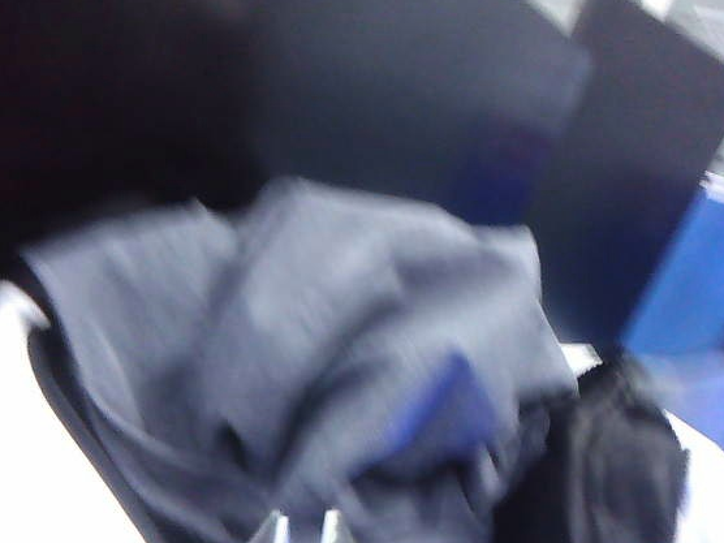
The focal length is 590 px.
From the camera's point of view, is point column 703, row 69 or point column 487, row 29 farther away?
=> I think point column 703, row 69.
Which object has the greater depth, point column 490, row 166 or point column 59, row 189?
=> Probably point column 490, row 166.
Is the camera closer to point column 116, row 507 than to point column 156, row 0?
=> Yes.
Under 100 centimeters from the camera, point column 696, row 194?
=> Yes.
